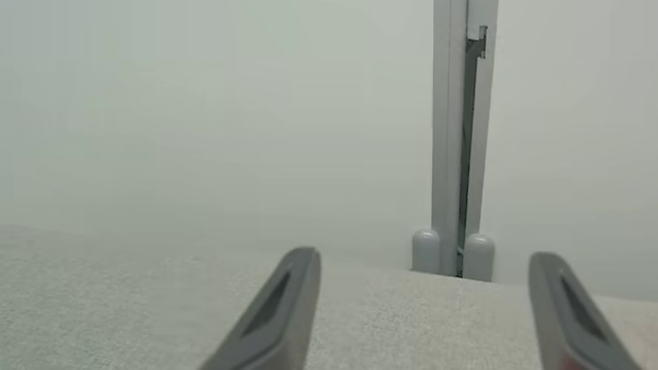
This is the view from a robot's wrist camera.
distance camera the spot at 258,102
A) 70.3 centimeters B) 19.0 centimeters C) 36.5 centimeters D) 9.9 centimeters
A

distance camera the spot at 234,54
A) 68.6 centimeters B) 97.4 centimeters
A

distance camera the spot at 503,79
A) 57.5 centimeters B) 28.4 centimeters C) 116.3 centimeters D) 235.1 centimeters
A

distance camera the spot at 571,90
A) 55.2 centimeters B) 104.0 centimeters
A

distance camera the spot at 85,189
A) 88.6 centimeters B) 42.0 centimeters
A

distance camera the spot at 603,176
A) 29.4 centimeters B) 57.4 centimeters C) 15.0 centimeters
B

